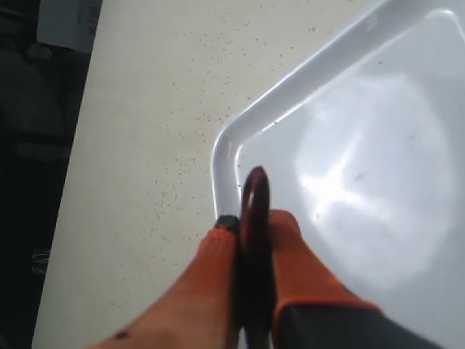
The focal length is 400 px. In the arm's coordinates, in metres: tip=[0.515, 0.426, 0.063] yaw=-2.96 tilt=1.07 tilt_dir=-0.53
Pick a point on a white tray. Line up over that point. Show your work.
White tray: at (381, 142)
Spot straight below the gripper: (404, 250)
Offset right in the picture ≈ -0.007 m
Offset up in the picture ≈ 0.048 m
Picture right, in the arm's axes = (cos(yaw), sin(yaw)) = (cos(-2.96), sin(-2.96)) = (-0.984, -0.181)
Picture up, in the arm's axes = (-sin(yaw), cos(yaw)) = (0.181, -0.984)
Move = offset right × picture right + offset up × picture up = -0.007 × (-0.984, -0.181) + 0.048 × (0.181, -0.984) = (0.016, -0.046) m
Target = tip + move = (0.515, 0.426) + (0.016, -0.046) = (0.531, 0.380) m
Distance to move = √(0.016² + (-0.046)²) = 0.049 m
Lined up already (within 0.02 m)? 0.049 ≥ 0.02, so no
